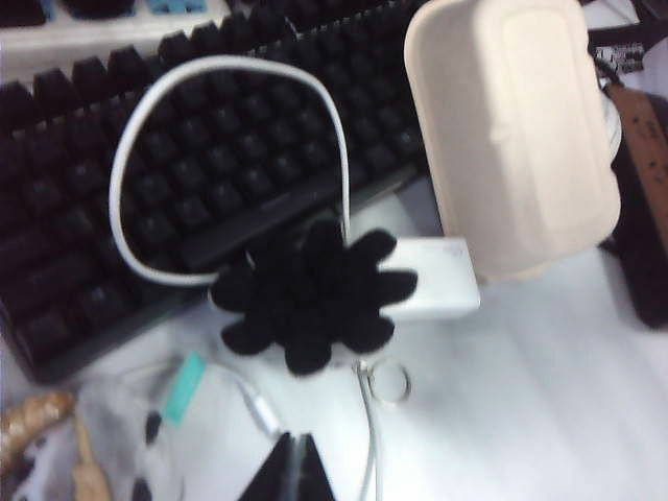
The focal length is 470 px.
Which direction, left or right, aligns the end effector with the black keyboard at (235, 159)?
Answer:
Left.
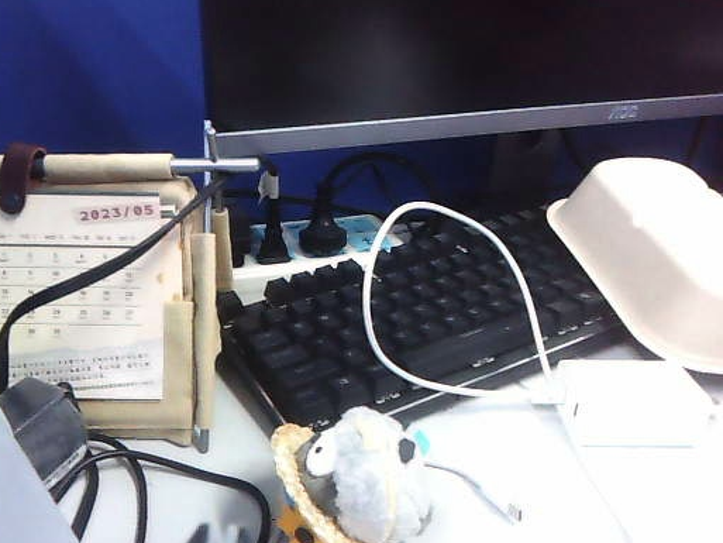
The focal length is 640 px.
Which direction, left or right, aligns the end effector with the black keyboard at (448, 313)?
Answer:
Right.
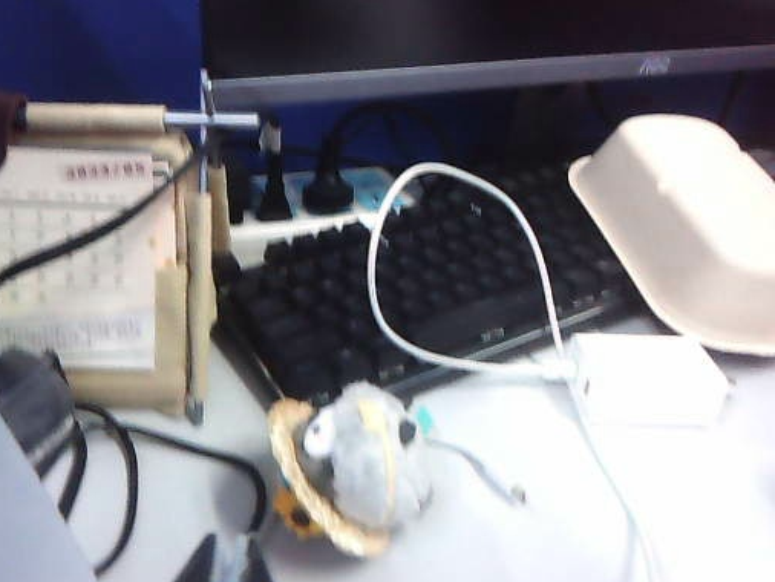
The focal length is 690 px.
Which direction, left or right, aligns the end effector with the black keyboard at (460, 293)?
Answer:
Right.
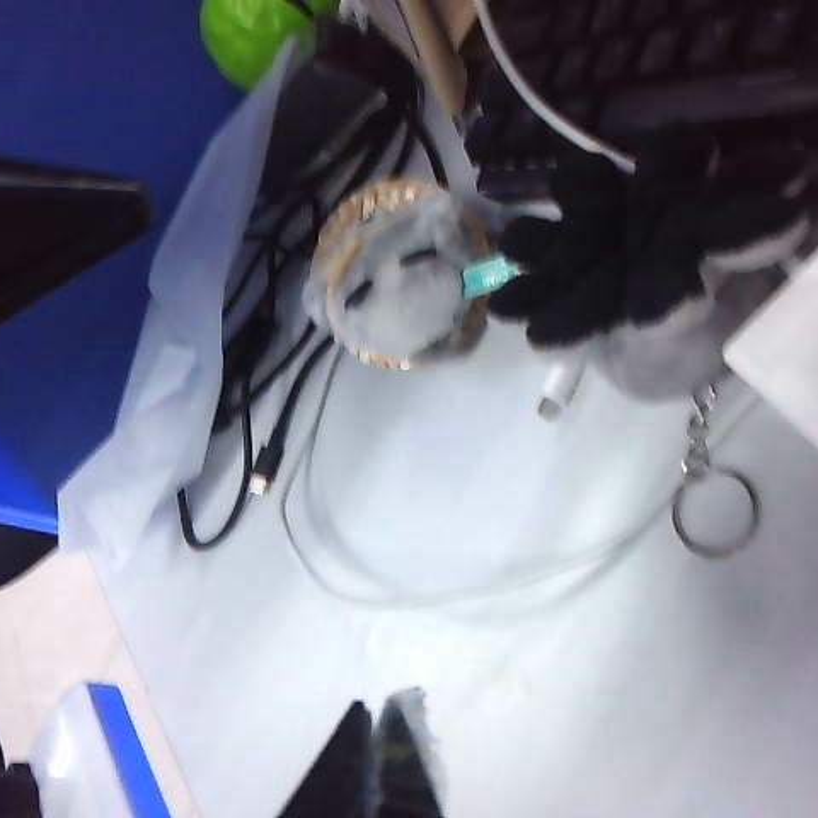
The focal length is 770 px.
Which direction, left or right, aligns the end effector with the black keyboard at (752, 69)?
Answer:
Right.
